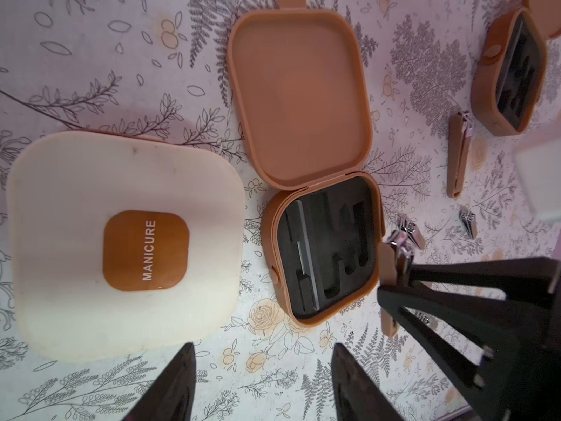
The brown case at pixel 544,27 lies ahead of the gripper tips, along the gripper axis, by 0.26 m.
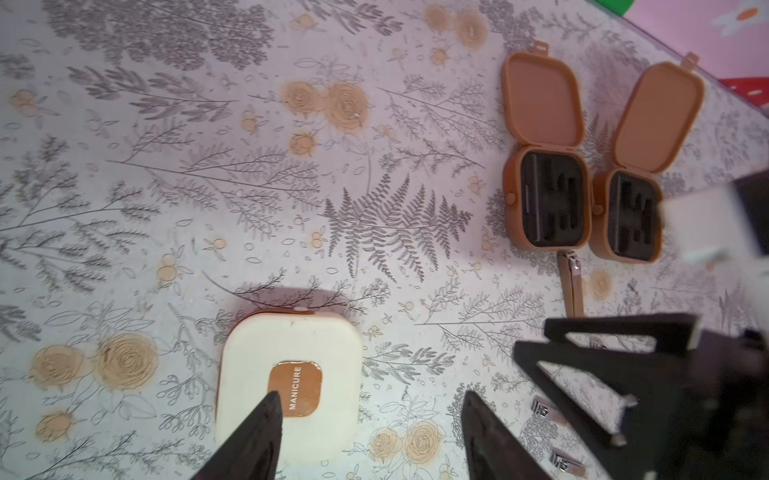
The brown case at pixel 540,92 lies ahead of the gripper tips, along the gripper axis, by 0.29 m.
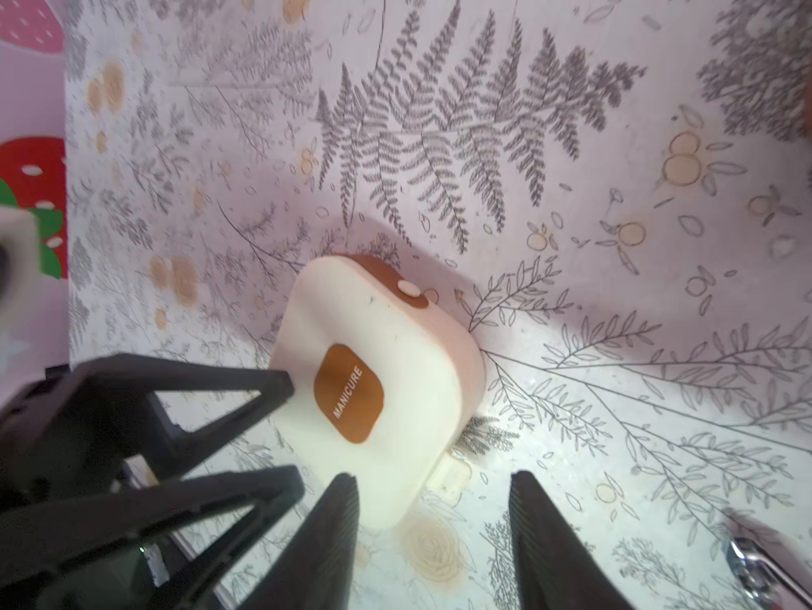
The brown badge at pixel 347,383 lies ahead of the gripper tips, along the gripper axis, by 0.07 m.
